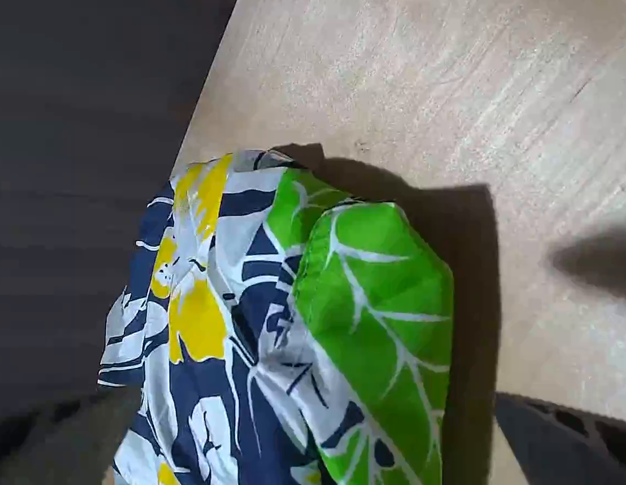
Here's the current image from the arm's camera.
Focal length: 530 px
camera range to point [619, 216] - 16.7 centimetres
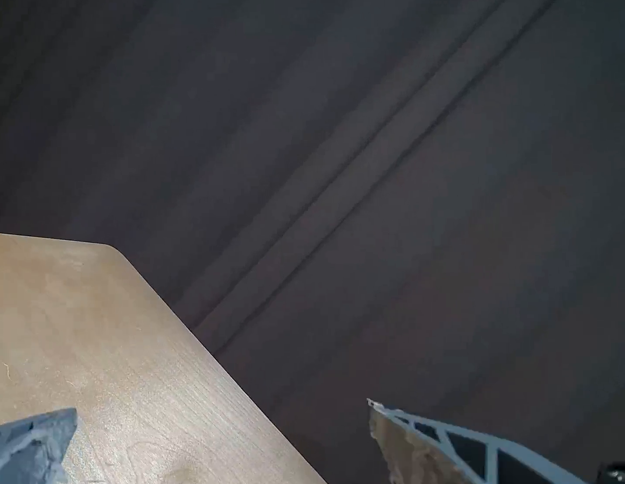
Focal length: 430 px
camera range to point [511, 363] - 88.9 centimetres
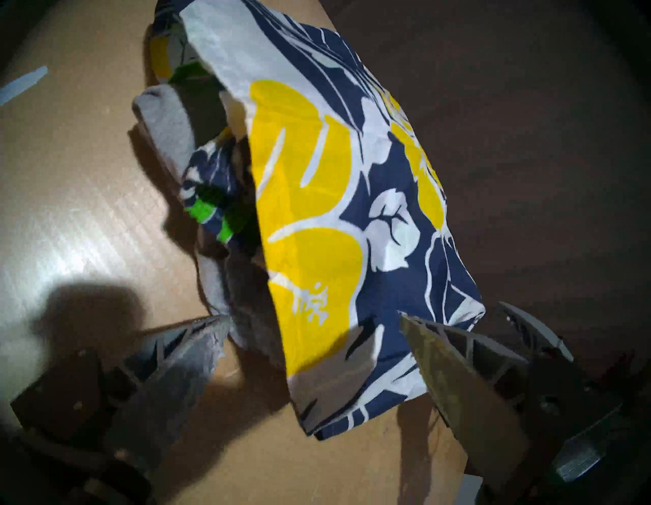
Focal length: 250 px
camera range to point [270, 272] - 8.7 centimetres
